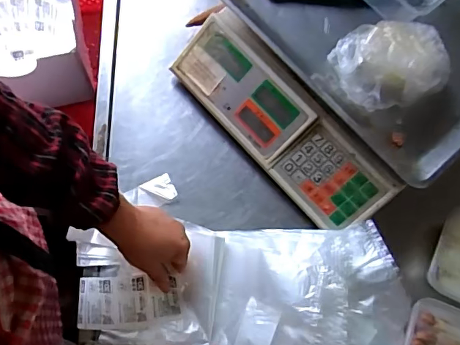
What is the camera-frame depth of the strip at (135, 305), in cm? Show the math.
Opposite edges: (78, 305), (180, 299)
True size across the line of sight ≈ 12.0 cm
Size in the image = √((180 − 78)² + (305 − 299)²) = 102 px
Focal length ≈ 450 px
Distance = focal length × true size / size in the image = 450 × 12.0 / 102 = 52.9 cm
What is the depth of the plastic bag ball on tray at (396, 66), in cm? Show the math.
Opposite edges: (326, 59), (449, 59)
True size across the line of sight ≈ 13.6 cm
Size in the image = 449 − 326 = 123 px
Distance = focal length × true size / size in the image = 450 × 13.6 / 123 = 49.8 cm
